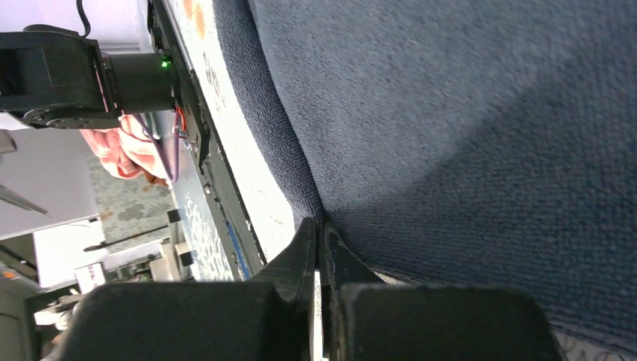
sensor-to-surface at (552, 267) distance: 2.8 inches.
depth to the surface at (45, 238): 92.7 inches.
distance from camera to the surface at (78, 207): 75.0 inches.
